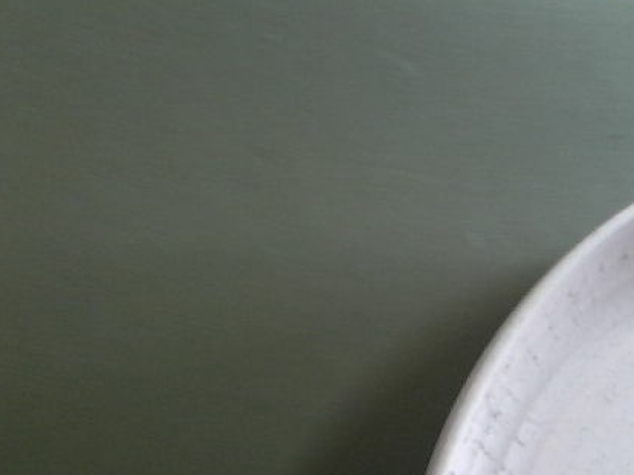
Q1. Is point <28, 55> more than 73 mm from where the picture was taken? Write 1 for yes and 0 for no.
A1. 1

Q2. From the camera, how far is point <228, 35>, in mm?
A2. 182 mm

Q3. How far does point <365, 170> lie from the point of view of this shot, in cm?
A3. 18.6 cm

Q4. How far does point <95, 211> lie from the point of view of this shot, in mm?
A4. 173 mm

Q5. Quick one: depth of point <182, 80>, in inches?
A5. 7.0 in

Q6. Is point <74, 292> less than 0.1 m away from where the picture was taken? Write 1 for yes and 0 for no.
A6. 0

